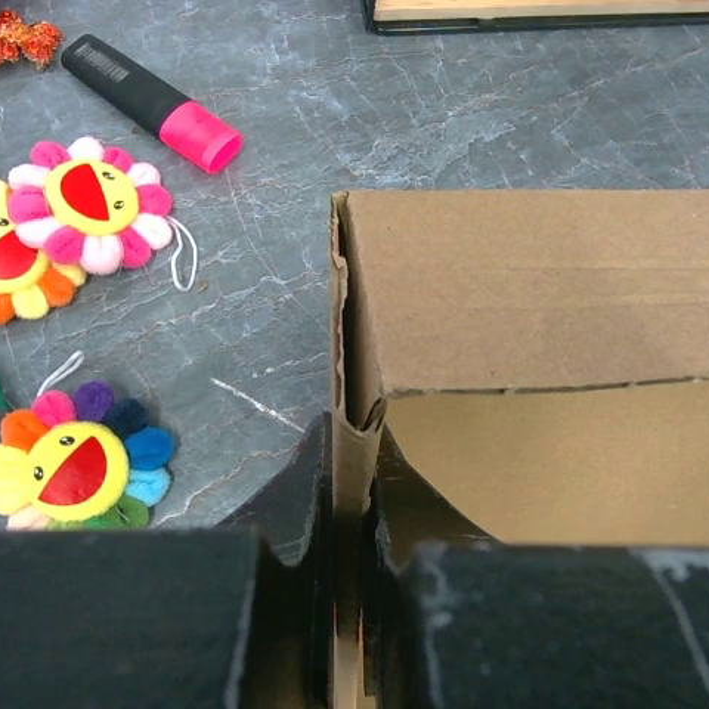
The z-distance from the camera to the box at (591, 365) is 0.09m.
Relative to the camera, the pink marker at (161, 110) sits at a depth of 0.29m.
